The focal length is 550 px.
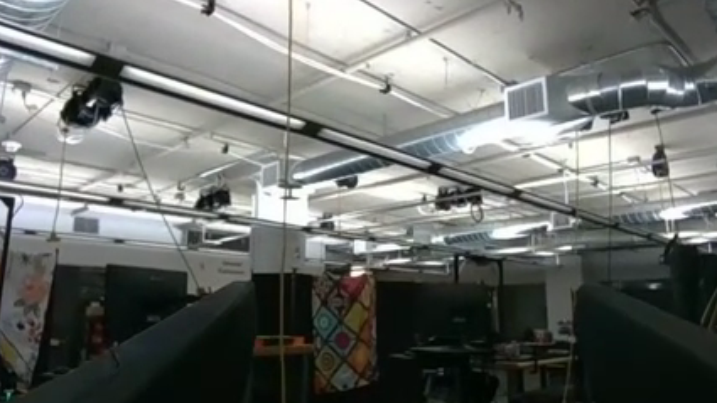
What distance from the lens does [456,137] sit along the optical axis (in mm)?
3818

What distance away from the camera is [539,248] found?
5.204 metres

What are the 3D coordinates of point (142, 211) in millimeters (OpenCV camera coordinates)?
(-2054, 99, 5229)

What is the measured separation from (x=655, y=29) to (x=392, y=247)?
2914 millimetres

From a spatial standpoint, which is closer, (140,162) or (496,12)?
(496,12)

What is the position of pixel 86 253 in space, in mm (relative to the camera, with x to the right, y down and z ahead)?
(-2377, 460, 4800)

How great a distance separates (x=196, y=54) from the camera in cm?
345.8

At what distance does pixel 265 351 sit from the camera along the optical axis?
425.5 cm

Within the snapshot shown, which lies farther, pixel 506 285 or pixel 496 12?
pixel 506 285

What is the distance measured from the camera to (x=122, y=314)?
2.862 m

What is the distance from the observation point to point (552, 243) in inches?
206.04

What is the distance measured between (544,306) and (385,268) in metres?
1.491

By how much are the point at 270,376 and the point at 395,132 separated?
222.2 centimetres

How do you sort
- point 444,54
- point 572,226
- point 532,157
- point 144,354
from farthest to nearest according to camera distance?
point 572,226
point 532,157
point 444,54
point 144,354

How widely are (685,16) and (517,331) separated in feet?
9.384

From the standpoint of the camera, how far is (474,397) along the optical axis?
4522 mm

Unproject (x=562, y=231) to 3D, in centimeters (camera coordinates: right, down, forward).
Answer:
(197.2, 29.5, 523.8)

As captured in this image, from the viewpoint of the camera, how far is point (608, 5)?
9.771 ft

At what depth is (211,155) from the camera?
5042mm

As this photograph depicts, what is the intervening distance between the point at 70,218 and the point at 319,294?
7.714 ft

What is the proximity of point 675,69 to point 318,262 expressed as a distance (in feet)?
11.102

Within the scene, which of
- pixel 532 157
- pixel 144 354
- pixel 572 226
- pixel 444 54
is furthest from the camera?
pixel 572 226
